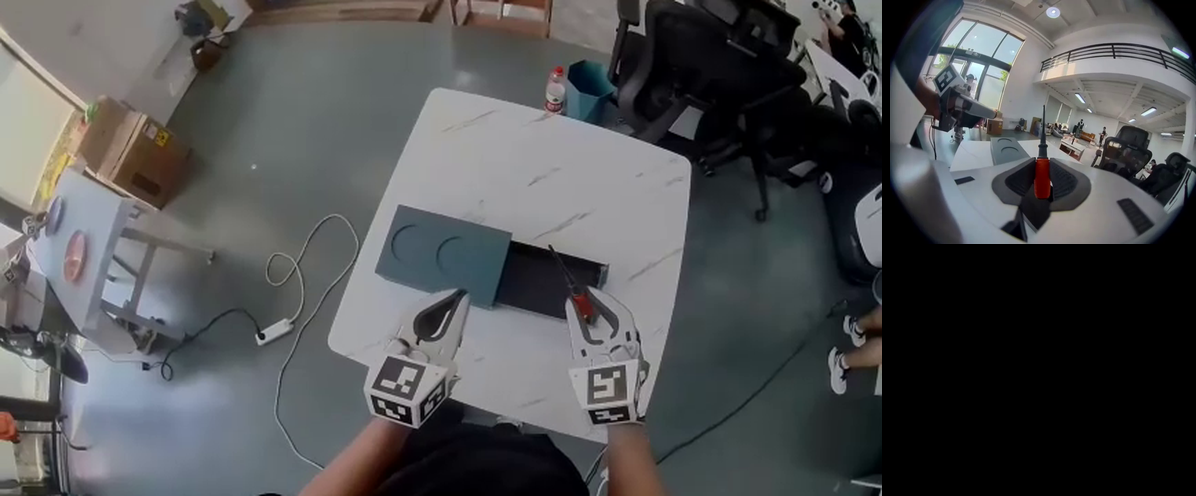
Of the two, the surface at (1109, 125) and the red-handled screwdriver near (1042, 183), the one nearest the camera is the red-handled screwdriver near (1042, 183).
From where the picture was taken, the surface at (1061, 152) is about two feet away.
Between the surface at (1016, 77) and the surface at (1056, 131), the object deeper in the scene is the surface at (1056, 131).
